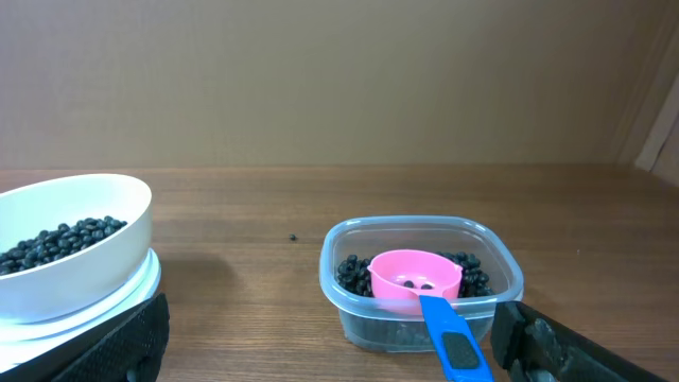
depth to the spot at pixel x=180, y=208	19.8 inches.
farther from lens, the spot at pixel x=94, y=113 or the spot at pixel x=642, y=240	The spot at pixel x=94, y=113.
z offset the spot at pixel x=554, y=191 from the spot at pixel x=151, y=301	17.8 inches.
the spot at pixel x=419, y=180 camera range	22.5 inches.
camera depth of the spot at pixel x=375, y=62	21.6 inches.
